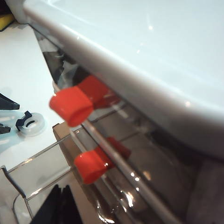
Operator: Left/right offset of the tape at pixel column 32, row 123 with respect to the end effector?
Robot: left 3.6 inches
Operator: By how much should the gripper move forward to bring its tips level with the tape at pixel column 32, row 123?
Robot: 10.6 inches
